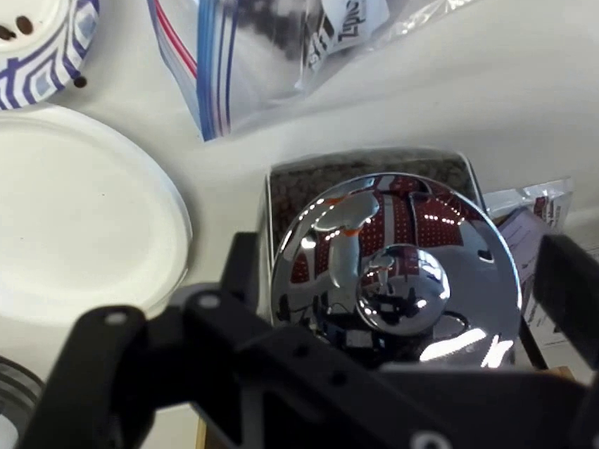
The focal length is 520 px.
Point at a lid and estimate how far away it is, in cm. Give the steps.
Pixel: (396, 272)
Endpoints: (274, 267), (515, 270)
Size in the image = sqrt((515 - 274)^2 + (270 - 267)^2) = 241 px
Actual size ≈ 12.5 cm
Depth = focal length * actual size / size in the image = 520 * 12.5 / 241 = 27.0 cm
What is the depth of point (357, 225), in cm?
26.8
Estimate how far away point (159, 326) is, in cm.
11.4
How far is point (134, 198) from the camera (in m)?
0.407
